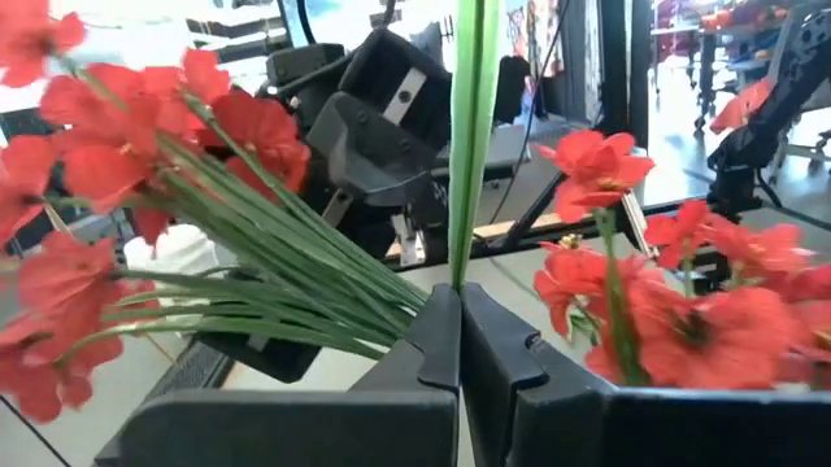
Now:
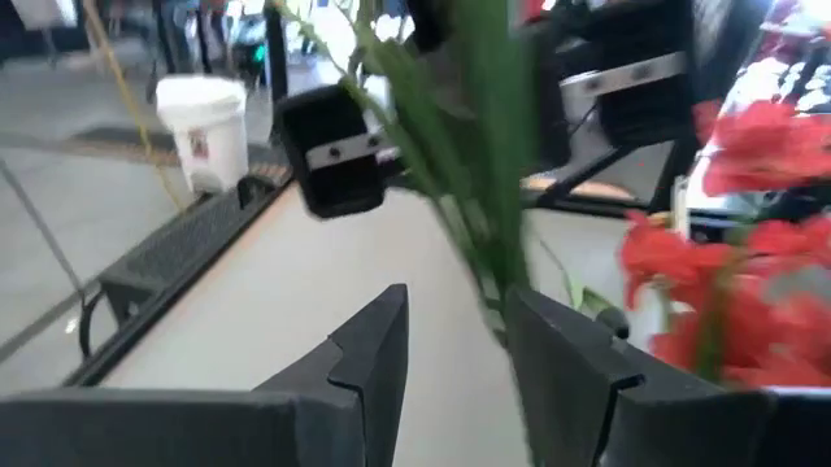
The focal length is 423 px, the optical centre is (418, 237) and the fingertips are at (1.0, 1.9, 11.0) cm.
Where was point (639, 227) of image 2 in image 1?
[552, 255]
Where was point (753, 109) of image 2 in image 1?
[576, 139]
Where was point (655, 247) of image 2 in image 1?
[565, 270]
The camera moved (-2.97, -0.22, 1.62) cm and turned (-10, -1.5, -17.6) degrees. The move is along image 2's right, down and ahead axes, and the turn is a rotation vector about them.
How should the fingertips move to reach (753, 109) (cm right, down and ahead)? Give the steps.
In image 1: (576, 139)
Lens distortion: small
With the camera's turn undone = (576, 139) rotated by (10, 1.5, 17.6) degrees = (632, 116)
Parallax in x = 632 − 753 = -121 px
Pixels from centre = 632 − 418 = 214 px
Depth = (focal length × move right − pixels from centre × move ahead) ÷ parallax = (423 × (-2.97) − 214 × 1.62) ÷ (-121) = (-1256.31 − 346.68) ÷ (-121) = -1602.99 ÷ (-121) = 13.2 cm
Right of the camera ≈ 10.6 cm
Down from the camera ≈ -4.1 cm
Offset = (right, down, depth) − fingertips = (10.6, -4.1, 13.2) − (1.0, 1.9, 11.0) = (9.6, -6.0, 2.2) cm
Between the fingers? no
